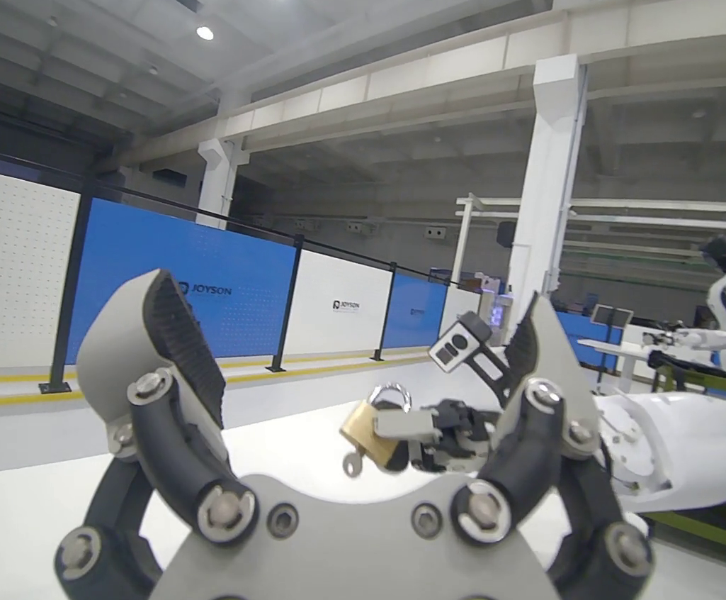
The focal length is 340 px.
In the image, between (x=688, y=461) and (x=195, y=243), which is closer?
(x=688, y=461)

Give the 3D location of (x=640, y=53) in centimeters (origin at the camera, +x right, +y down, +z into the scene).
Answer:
(465.4, -410.2, 505.7)

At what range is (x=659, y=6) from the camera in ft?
15.457

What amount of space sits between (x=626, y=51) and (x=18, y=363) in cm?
838.0

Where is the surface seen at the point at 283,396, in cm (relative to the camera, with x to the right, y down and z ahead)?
(-54.5, 65.8, 236.0)

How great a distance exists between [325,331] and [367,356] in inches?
32.13

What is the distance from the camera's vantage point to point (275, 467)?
0.522 metres

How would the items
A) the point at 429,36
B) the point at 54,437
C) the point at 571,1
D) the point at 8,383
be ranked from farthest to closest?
1. the point at 429,36
2. the point at 571,1
3. the point at 8,383
4. the point at 54,437

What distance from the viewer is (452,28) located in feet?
23.931

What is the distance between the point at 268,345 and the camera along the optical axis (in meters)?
2.789

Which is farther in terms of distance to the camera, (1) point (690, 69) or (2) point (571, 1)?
(2) point (571, 1)

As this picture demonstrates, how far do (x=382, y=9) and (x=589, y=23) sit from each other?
432.5 centimetres

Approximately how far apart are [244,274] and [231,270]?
0.350 ft

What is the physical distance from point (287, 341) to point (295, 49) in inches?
361.09

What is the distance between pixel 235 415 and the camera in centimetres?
193.6

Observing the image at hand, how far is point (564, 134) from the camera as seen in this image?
19.445 ft

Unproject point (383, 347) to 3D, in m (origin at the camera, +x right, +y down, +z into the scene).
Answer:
(0.241, 0.561, 4.039)

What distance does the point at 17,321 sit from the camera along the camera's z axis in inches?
61.96

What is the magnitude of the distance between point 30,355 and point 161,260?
799mm

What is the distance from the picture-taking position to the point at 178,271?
6.972 feet

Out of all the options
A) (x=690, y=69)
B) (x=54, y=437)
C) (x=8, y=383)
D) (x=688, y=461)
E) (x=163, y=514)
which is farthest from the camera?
(x=690, y=69)

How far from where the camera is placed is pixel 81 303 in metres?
1.765

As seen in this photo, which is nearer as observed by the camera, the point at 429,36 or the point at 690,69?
the point at 690,69
